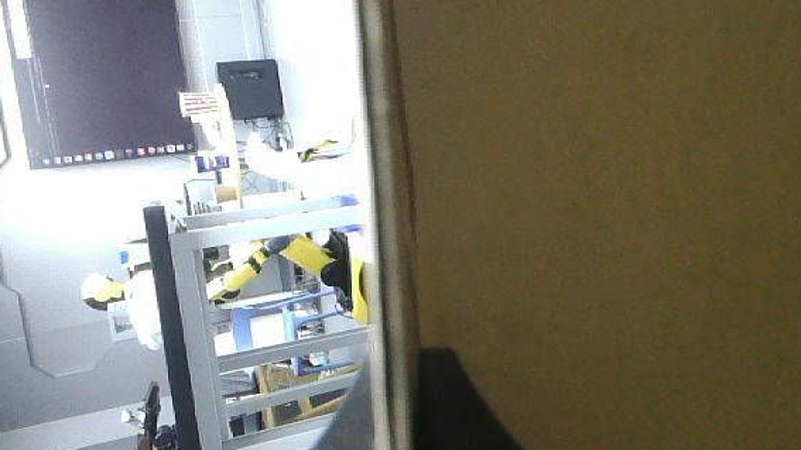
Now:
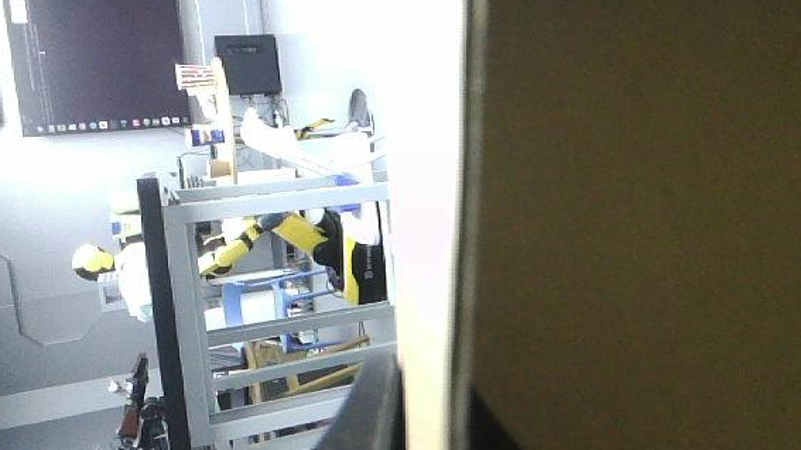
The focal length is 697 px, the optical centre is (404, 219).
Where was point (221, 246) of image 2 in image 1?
[229, 270]
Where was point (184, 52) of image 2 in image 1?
[187, 80]
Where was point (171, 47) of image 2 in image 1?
[174, 75]
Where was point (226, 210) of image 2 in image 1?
[233, 235]
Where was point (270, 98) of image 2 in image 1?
[273, 121]
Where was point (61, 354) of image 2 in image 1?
[73, 385]
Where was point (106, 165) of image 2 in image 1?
[113, 195]
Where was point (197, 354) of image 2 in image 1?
[207, 380]
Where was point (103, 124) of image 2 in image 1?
[109, 154]
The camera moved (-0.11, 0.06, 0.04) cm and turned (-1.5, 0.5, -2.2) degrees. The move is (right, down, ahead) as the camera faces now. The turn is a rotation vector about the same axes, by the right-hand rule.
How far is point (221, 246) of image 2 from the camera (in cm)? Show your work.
Match in image 1: (229, 270)
Lens distortion: small
Without the rotation = (229, 270) rotated by (1.5, -0.5, 2.2) degrees = (221, 245)
Parallax in y = 245 - 246 = -1 px, too small to triangulate
Depth by eye ~ 336.2 cm
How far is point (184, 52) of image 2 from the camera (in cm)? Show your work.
Match in image 1: (187, 80)
Lens distortion: small
Without the rotation = (187, 80) rotated by (1.5, -0.5, 2.2) degrees = (185, 52)
Parallax in x = 185 - 184 = 1 px, too small to triangulate
Depth by eye ~ 497.8 cm
